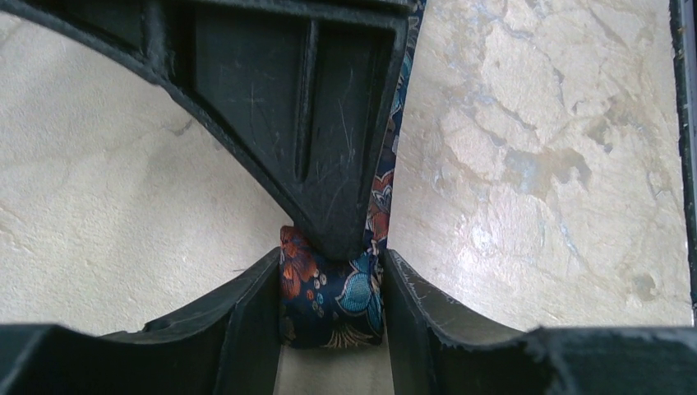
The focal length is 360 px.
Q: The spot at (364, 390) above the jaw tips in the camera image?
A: No.
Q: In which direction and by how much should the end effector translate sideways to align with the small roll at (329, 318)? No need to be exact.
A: For the small roll at (329, 318): 1 mm left.
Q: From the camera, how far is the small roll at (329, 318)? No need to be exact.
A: I'd say 122 mm.
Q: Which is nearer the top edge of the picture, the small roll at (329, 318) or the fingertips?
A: The fingertips are nearer the top of the picture than the small roll at (329, 318).
